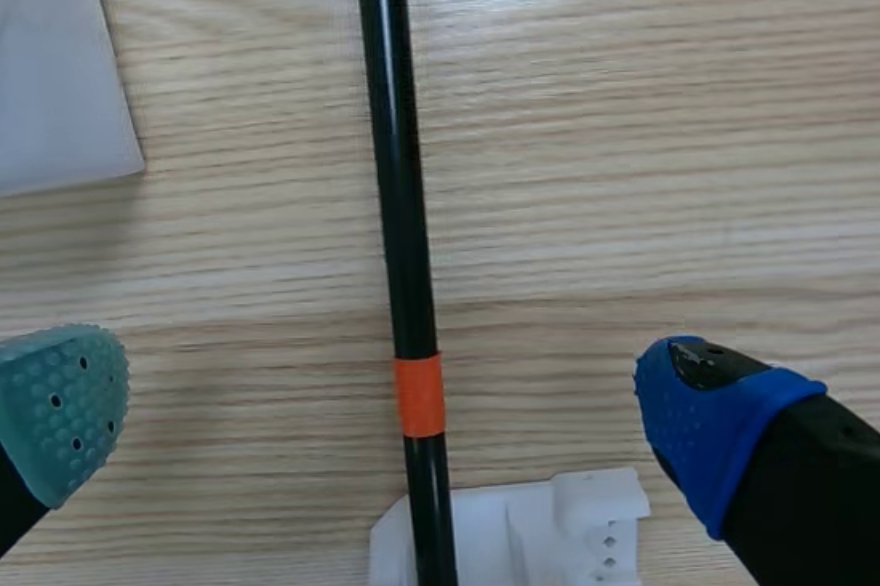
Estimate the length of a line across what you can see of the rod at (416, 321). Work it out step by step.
Actual span ≈ 1.1 cm
Edges: (392, 324), (433, 320)
Span in the image = √((433 − 392)² + (324 − 320)²) = 41 px
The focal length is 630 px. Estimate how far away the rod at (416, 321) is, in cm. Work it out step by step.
Depth = focal length × actual span ÷ span in the image = 630 × 1.1 ÷ 41 = 16.9 cm
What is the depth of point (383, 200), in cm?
15.7
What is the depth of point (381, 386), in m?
0.194
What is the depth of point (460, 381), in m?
0.194
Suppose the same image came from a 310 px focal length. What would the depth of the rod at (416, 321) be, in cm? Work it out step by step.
Depth = focal length × actual span ÷ span in the image = 310 × 1.1 ÷ 41 = 8.3 cm
